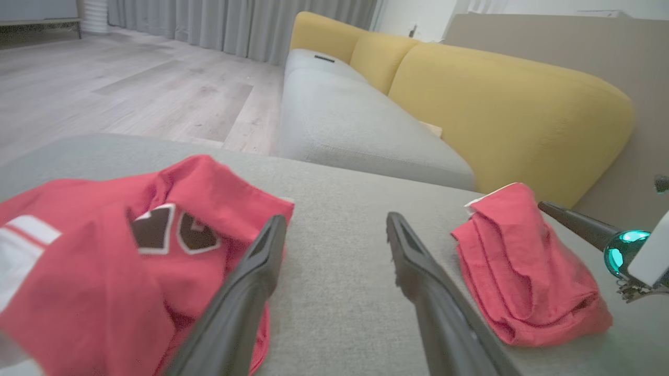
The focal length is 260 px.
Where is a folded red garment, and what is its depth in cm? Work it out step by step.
Position in the image: (522, 271)
Endpoints: (482, 198), (564, 342)
Apparent size = √((564 - 482)² + (342 - 198)²) = 166 px
True size ≈ 15.7 cm
Depth = focal length · true size / apparent size = 260 · 15.7 / 166 = 24.6 cm
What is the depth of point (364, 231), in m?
0.294
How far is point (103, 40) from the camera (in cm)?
213.9
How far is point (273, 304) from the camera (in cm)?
19.4
